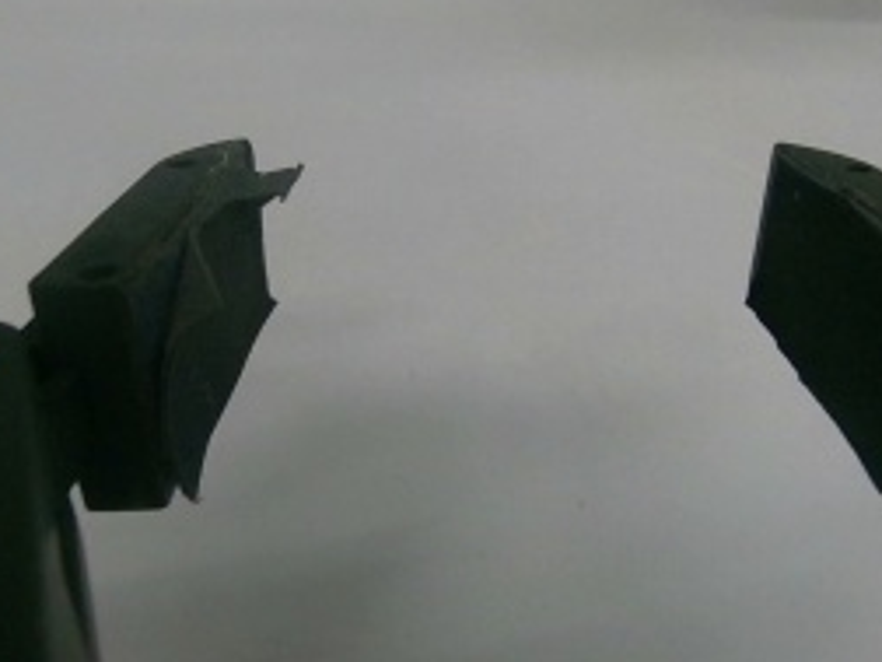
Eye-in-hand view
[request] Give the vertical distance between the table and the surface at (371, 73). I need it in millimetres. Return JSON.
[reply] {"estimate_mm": 0}
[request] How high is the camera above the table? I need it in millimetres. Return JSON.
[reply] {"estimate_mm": 126}
